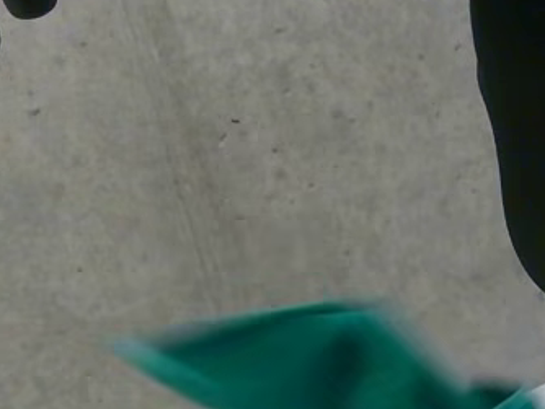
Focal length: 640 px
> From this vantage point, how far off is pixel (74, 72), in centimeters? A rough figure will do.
67
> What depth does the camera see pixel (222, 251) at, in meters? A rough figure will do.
0.71
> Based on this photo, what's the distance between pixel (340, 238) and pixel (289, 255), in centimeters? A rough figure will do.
7
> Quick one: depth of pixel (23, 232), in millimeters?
634
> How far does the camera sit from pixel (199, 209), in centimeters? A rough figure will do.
70
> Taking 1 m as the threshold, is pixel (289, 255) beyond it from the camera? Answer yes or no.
no
